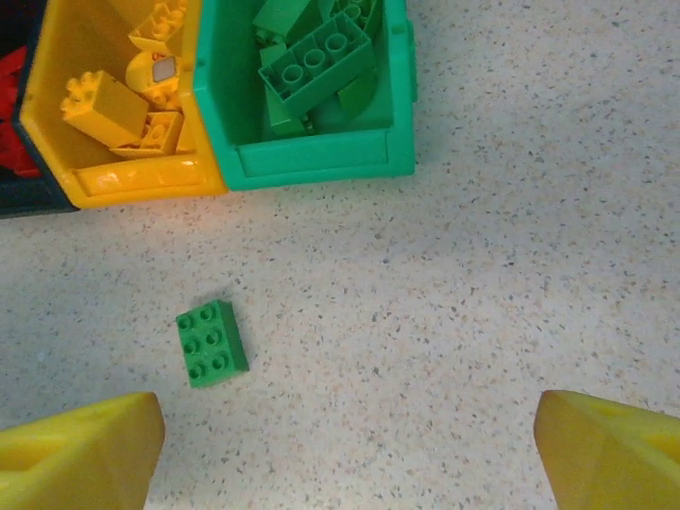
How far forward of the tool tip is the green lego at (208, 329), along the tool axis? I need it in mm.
roughly 145 millimetres

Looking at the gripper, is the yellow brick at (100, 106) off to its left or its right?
left

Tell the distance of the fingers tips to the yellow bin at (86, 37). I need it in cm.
roughly 34.3 centimetres

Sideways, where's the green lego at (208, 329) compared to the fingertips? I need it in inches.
left: 3.4 inches

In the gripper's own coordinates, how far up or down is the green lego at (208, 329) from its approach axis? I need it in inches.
down: 3.2 inches

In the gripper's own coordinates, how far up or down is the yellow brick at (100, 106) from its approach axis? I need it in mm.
up: 42 millimetres

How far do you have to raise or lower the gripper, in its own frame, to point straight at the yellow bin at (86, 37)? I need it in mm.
up: 84 millimetres

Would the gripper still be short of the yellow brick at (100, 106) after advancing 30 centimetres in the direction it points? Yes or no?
no

